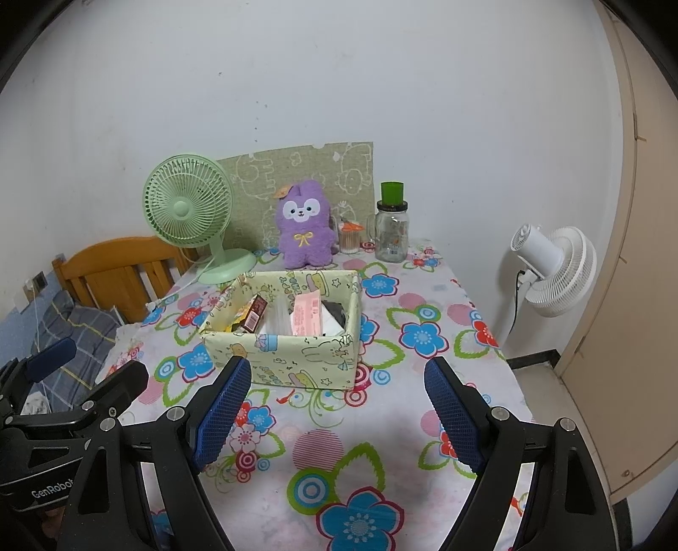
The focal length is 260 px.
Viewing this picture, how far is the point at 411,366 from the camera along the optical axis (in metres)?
0.349

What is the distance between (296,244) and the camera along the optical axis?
595 millimetres

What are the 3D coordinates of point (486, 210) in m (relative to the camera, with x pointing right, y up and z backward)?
(0.451, 0.241, -0.668)

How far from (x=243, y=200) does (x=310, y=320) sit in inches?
19.32

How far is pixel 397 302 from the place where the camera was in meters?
0.479

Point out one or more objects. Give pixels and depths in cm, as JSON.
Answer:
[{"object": "pale yellow cartoon-print box", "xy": [288, 352], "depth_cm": 28.6}]

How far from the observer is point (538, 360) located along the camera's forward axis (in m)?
1.081

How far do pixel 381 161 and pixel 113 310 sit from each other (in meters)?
1.163

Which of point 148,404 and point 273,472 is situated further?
point 148,404

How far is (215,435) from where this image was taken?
0.241ft

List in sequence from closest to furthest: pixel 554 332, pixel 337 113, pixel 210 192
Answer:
pixel 210 192
pixel 337 113
pixel 554 332

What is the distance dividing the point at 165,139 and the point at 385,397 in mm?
844

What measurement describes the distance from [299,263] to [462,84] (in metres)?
0.664

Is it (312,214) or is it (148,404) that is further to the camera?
(312,214)

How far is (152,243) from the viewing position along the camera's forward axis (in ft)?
2.242

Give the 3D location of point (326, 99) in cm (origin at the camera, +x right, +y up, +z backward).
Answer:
(-2.8, 47.6, -52.6)

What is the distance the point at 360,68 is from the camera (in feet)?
1.562

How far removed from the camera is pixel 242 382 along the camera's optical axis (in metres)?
0.103
